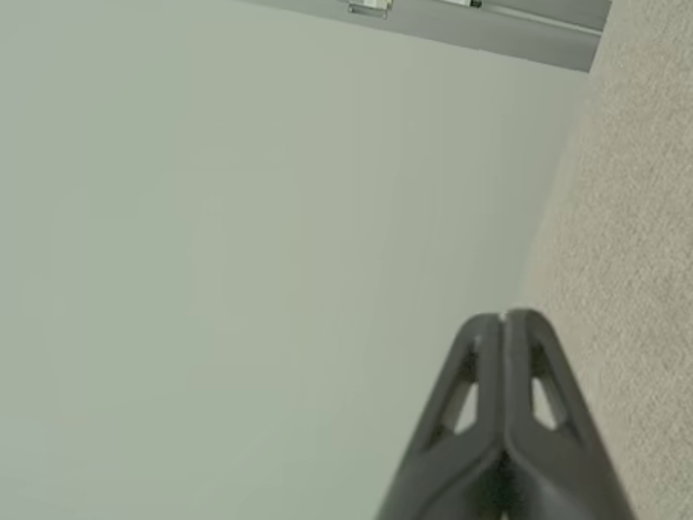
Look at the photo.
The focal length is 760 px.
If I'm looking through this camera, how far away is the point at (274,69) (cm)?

Around 75.4 cm.

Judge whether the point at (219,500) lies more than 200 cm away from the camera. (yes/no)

No.

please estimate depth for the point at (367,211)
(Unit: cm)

Around 83.4 cm.

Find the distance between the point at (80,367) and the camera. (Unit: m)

Around 0.945 m.

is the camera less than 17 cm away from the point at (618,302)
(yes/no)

No.

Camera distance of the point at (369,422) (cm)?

Around 99.6 cm.

